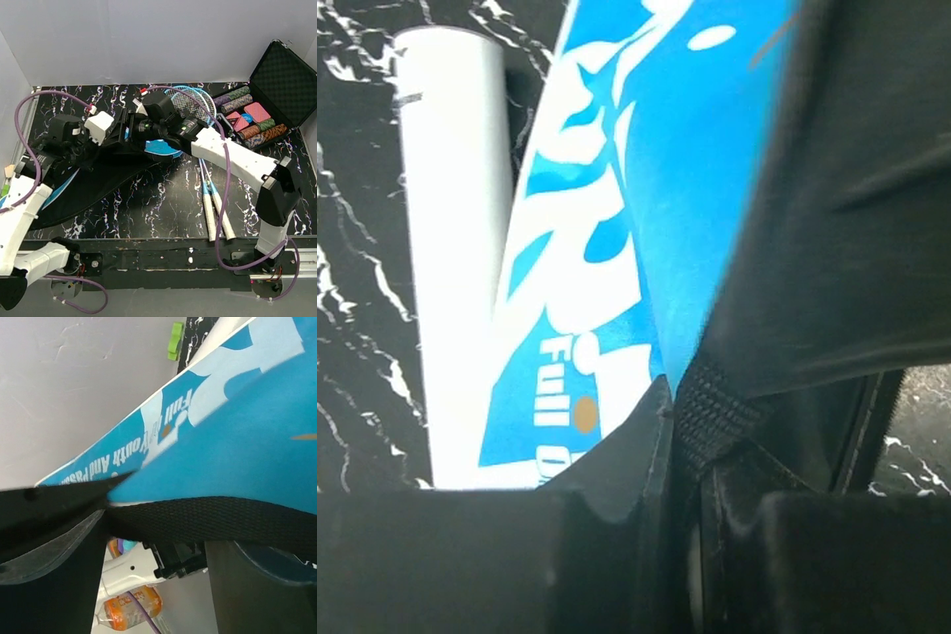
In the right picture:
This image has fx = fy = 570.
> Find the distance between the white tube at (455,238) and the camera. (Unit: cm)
Roughly 36.2 cm from the viewpoint.
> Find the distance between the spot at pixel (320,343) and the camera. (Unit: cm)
Roughly 46.3 cm from the viewpoint.
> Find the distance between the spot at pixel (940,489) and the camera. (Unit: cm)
Roughly 34.4 cm from the viewpoint.
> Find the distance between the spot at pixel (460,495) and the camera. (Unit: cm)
Roughly 3.4 cm from the viewpoint.
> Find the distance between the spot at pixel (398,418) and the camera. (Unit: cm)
Roughly 44.8 cm from the viewpoint.
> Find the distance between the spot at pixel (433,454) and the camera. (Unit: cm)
Roughly 37.9 cm from the viewpoint.
